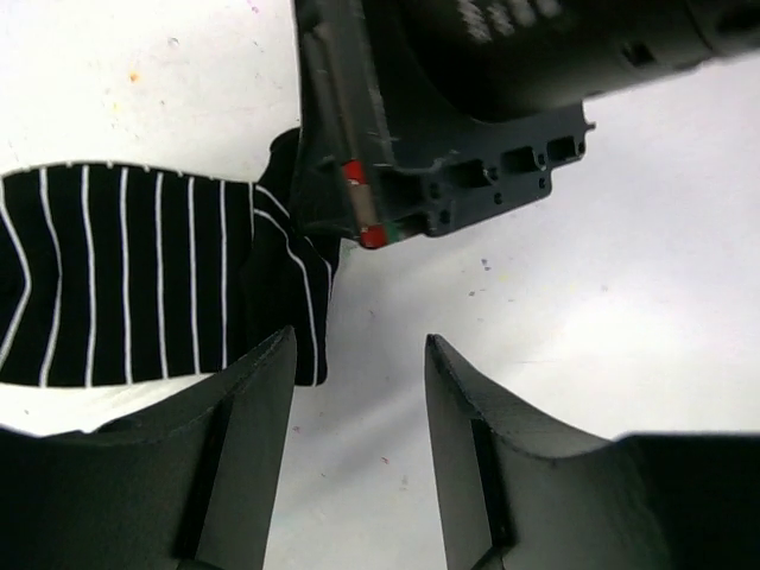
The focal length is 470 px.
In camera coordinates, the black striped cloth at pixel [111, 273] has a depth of 0.171 metres.
